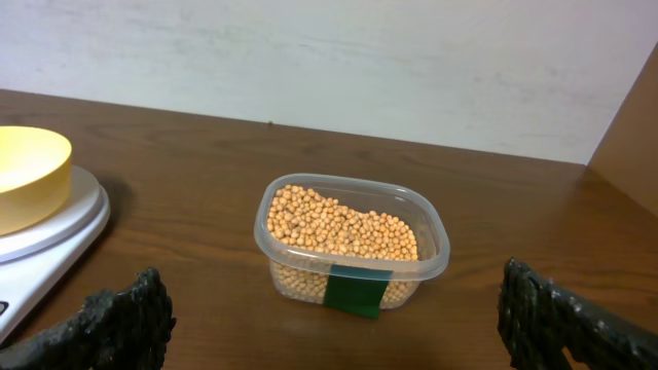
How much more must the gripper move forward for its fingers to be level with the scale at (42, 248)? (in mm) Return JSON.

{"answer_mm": 146}

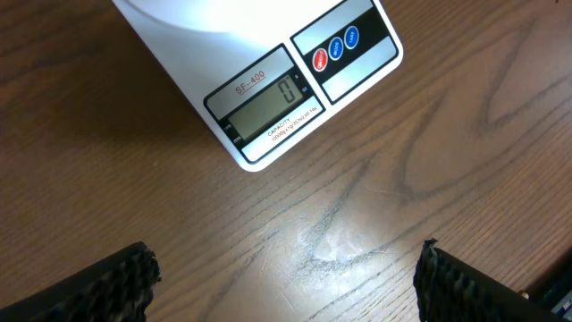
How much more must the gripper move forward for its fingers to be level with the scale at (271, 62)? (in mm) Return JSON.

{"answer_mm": 134}

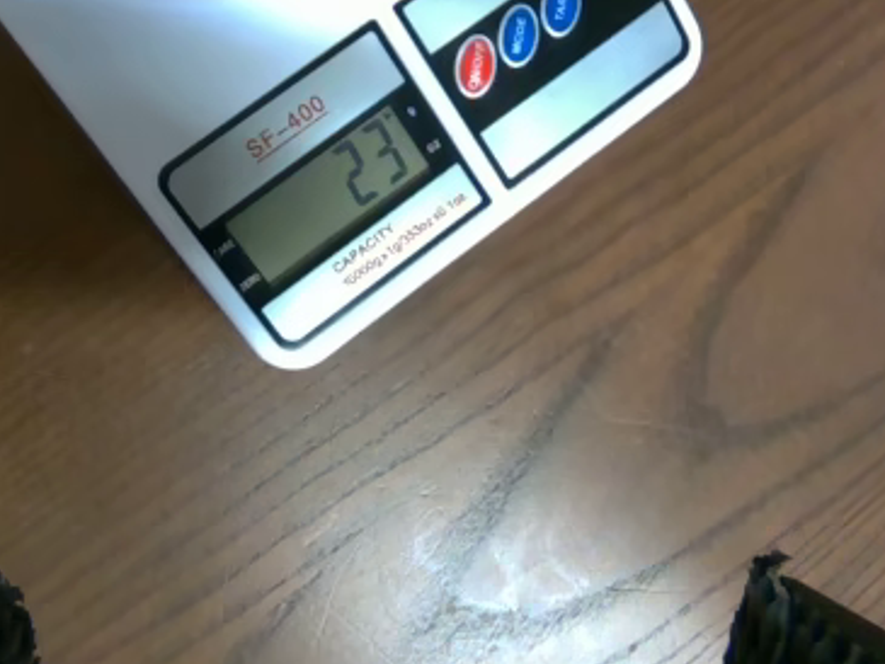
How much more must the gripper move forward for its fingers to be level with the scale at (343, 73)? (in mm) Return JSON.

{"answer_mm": 135}

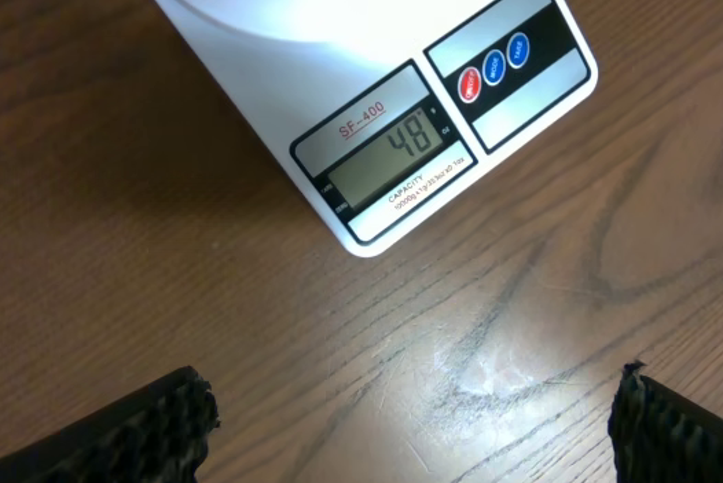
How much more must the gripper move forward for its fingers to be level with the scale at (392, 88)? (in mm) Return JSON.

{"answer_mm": 135}

